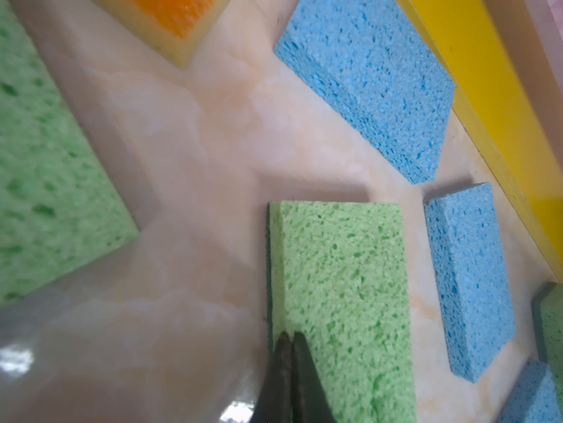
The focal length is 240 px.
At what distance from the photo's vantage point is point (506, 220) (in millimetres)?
226

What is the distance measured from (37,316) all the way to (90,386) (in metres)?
0.03

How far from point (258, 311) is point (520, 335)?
0.926ft

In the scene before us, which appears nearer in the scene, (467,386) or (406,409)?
(406,409)

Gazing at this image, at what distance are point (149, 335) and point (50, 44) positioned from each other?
95 mm

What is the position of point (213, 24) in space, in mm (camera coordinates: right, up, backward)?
(-29, 75, -102)

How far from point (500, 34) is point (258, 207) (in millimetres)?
291

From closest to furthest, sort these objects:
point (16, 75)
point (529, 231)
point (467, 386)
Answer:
1. point (16, 75)
2. point (467, 386)
3. point (529, 231)

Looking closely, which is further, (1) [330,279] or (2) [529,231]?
(2) [529,231]

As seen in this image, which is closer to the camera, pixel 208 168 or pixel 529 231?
pixel 208 168

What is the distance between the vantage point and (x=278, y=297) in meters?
0.10

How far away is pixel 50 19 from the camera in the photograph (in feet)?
0.26

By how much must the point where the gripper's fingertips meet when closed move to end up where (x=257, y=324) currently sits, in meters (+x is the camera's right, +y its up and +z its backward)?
(-0.013, 0.005, -0.009)

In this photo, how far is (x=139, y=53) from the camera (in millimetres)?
90

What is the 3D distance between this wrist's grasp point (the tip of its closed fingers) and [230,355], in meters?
0.02

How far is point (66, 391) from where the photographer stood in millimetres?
75

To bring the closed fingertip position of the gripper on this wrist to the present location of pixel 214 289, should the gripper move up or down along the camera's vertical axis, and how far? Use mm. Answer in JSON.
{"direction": "up", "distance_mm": 22}

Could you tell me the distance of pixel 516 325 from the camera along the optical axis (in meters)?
0.22

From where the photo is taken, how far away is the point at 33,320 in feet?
0.24

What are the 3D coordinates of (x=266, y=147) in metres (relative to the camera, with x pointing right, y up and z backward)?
(-0.007, 0.028, -0.111)

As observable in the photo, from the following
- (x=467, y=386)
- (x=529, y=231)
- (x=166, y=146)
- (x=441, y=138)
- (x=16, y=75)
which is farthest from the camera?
(x=529, y=231)

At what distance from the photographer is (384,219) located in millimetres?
113

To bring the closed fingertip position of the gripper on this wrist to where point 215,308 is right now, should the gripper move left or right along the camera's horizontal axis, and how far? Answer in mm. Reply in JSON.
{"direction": "left", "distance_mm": 29}

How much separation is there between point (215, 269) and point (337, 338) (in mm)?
56

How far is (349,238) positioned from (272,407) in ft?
0.21

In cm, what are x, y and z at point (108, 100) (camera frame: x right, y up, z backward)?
(-6.0, 3.6, -8.5)

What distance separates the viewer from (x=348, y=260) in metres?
0.10
